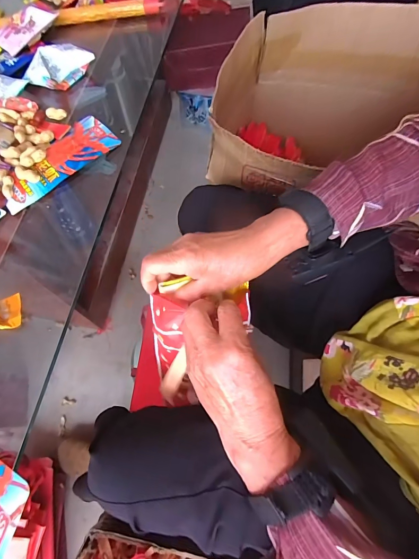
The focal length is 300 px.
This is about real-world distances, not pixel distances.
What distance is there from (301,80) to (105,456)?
0.87 metres

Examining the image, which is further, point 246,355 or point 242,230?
point 242,230

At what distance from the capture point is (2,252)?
0.39m

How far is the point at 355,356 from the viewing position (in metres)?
0.37

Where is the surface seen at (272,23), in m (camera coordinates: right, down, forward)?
(0.119, -0.530, 0.649)

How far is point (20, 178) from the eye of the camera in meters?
0.40

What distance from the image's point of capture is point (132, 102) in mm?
840

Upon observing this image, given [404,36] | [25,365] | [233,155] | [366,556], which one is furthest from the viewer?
[25,365]

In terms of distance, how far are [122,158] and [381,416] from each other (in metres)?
0.86

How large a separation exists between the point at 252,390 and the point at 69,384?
655 millimetres

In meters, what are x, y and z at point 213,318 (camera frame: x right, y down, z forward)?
(-0.001, 0.040, 0.314)

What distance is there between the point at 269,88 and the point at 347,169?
620 mm

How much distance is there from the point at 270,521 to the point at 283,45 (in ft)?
2.76

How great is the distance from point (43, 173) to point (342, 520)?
1.683ft

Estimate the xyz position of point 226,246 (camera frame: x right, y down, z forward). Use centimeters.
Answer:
(1.2, -3.3, 30.6)

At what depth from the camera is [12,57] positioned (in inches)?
19.70

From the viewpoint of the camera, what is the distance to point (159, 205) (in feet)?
3.24

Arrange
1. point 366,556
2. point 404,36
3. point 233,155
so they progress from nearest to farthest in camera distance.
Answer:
point 366,556
point 233,155
point 404,36

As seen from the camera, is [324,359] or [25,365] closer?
[324,359]

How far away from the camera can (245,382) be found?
265mm

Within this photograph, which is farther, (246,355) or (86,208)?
(86,208)

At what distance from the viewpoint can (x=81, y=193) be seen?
76.3cm

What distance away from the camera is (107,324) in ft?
2.65
